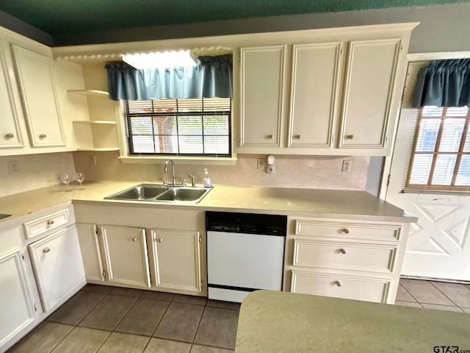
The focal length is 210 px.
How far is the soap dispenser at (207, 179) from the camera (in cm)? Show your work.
Opposite edges: (206, 168), (208, 187)
Physical span ≈ 20.7 cm
Span in pixels = √((208 - 206)² + (187 - 168)²) = 19 px
Depth = focal length × physical span / span in pixels = 210 × 20.7 / 19 = 228.8 cm
